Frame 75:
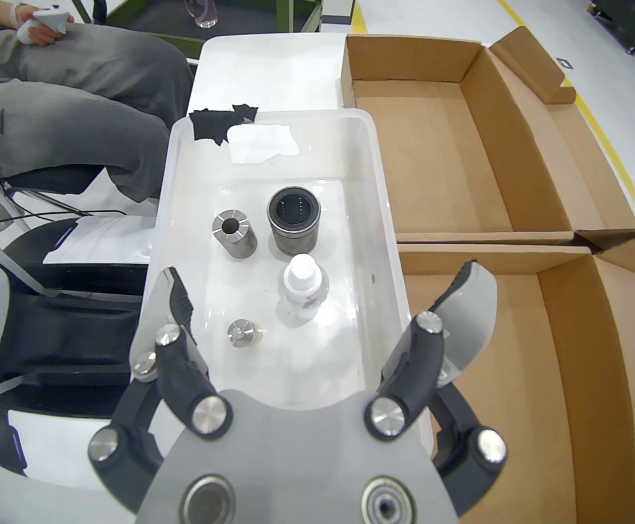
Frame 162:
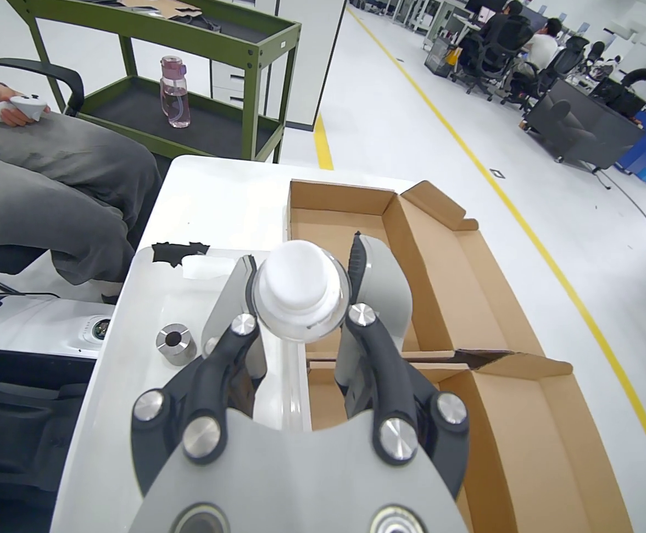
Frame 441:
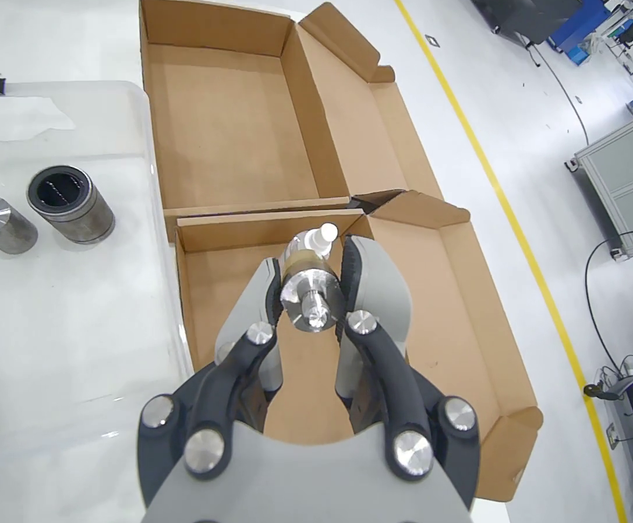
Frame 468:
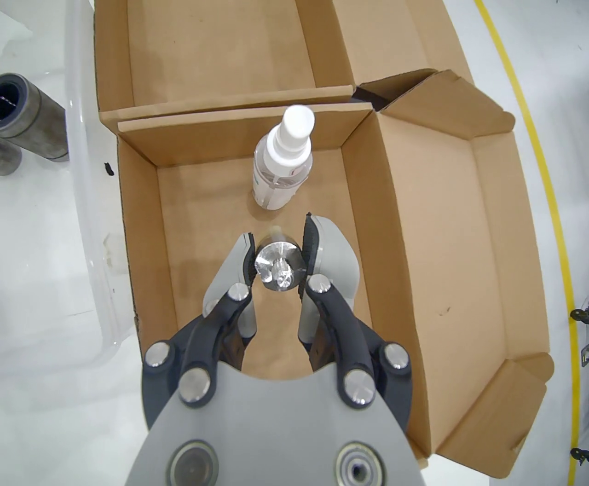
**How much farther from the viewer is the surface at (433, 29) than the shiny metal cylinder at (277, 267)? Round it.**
0.20 m

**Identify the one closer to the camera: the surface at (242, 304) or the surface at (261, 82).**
the surface at (242, 304)

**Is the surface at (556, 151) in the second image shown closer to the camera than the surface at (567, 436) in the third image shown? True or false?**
false

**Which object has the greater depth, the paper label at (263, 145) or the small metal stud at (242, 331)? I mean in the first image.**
the paper label

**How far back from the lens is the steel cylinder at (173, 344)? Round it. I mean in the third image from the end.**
0.31 m

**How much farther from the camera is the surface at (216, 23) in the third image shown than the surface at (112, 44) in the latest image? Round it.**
0.20 m

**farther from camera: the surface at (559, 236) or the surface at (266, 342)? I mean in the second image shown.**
the surface at (559, 236)

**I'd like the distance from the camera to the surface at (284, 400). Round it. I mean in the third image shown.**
0.31 m

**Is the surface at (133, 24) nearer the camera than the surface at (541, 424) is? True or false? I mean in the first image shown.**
false

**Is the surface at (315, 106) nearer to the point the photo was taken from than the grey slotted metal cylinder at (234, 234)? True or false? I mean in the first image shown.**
false

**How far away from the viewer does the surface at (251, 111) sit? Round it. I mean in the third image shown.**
0.41 m

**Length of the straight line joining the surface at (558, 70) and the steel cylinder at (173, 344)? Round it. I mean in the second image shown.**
4.81 m

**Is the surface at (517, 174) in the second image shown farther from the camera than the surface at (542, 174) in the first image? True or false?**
true

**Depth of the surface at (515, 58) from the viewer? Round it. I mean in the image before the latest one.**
2.69 m

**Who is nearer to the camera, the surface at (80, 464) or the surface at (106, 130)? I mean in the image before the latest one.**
the surface at (80, 464)

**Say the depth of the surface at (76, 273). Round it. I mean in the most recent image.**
0.21 m

